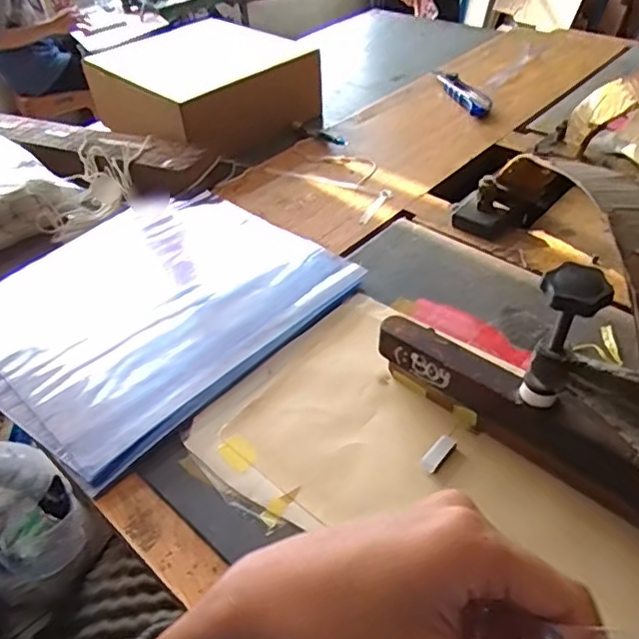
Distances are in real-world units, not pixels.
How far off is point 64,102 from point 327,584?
267.9 cm

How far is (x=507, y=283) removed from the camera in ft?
1.88

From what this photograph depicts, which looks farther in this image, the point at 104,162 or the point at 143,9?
the point at 143,9

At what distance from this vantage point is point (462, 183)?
737mm

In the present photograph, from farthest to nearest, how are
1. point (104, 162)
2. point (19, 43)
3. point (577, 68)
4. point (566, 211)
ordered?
point (19, 43), point (577, 68), point (104, 162), point (566, 211)

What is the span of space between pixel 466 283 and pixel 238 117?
0.43 meters

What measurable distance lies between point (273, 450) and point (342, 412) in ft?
0.21

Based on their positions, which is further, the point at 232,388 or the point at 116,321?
the point at 116,321

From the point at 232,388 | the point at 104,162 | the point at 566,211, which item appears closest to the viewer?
the point at 232,388

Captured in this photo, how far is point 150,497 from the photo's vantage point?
0.41m

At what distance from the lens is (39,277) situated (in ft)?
2.12

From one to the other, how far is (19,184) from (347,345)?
0.45 metres

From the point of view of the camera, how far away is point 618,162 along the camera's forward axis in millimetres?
748

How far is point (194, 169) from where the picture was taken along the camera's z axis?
71.9 centimetres

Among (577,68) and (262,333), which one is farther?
(577,68)

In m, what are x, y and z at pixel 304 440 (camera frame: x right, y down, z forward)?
(-0.012, 0.092, 0.433)

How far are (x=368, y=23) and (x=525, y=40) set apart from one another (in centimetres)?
38.1

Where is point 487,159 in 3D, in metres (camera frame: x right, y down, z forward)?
(0.225, -0.215, 0.764)

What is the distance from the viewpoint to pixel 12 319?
655 mm

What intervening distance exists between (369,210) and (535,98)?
1.391 ft

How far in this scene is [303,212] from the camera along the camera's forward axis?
69.0 cm

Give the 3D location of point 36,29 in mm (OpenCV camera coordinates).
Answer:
(-1120, -1148, 2259)

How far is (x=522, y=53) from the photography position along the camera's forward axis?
1052 millimetres
